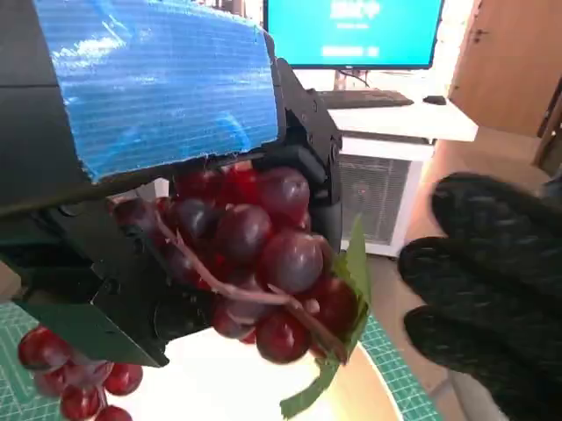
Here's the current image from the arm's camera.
**Question:** Please estimate how far the spot at (519, 130) lies from the spot at (183, 404). Report lengths in cm. Use a full sentence.
**Answer:** The actual distance between the spot at (519, 130) and the spot at (183, 404) is close to 342.1 cm.

**Question:** I'd like the distance from the camera to the spot at (515, 83). Report lengths in cm. Use a full sentence.
**Answer:** From where the picture was taken, the spot at (515, 83) is about 275.2 cm away.

**Question:** Are the camera and the spot at (323, 403) more than 17 cm apart?
**Answer:** Yep.

**Question:** Am I right that the spot at (183, 404) is closer to the camera than the spot at (519, 130), or not?
**Answer:** Yep.

**Question:** What is the Euclidean distance between the spot at (402, 104) and the spot at (515, 83)? Report lengths in cm. Use a full sentence.
**Answer:** The distance separating the spot at (402, 104) and the spot at (515, 83) is roughly 225.0 cm.

**Question:** I want to know how far the spot at (402, 104) is from the camera. Report lengths in cm. Use a full sentence.
**Answer:** The spot at (402, 104) lies at roughly 119.4 cm from the camera.

**Question:** How much distance separates the camera from the spot at (414, 118)? Report lengths in cm. Use a full sentence.
**Answer:** The picture puts the spot at (414, 118) at a depth of 107.5 cm.

